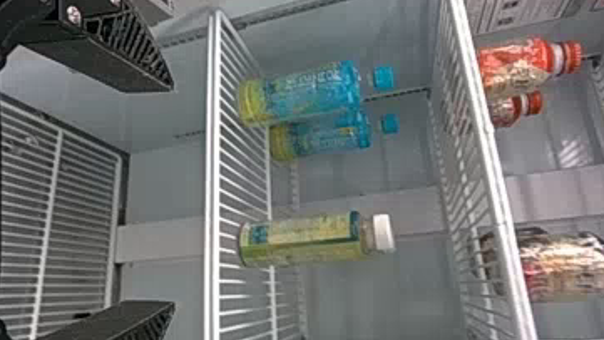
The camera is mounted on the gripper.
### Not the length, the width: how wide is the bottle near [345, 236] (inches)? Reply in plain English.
The true width of the bottle near [345, 236] is 2.1 in.

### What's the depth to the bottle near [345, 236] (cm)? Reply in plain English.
The bottle near [345, 236] appears at a camera distance of 41.0 cm.

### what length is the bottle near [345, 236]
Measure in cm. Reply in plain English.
In real life, the bottle near [345, 236] is about 17.9 cm long.

